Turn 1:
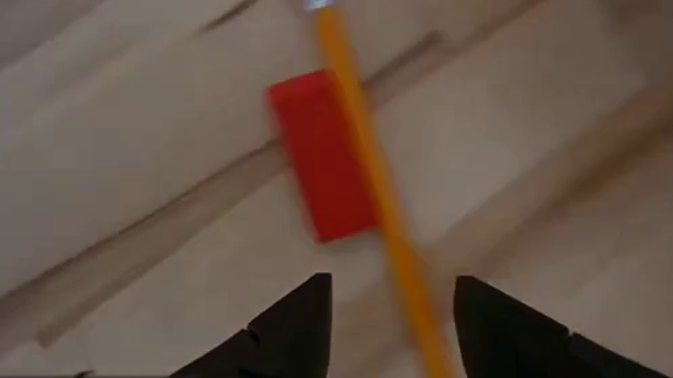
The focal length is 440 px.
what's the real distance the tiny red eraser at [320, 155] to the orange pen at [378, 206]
Roughly 2.3 centimeters.
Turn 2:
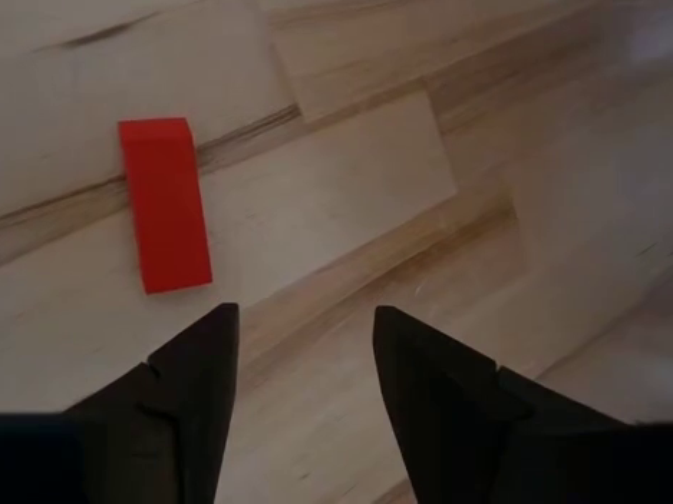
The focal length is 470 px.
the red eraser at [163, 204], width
Roughly 2.0 centimeters.
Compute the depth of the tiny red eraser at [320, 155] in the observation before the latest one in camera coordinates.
Roughly 13.2 centimeters.
